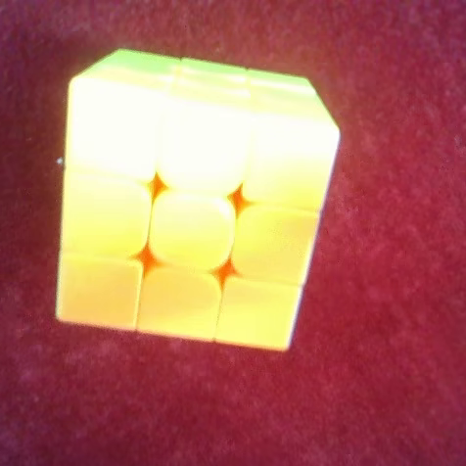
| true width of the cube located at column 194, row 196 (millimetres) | 57 |
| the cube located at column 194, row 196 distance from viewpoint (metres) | 0.134 |
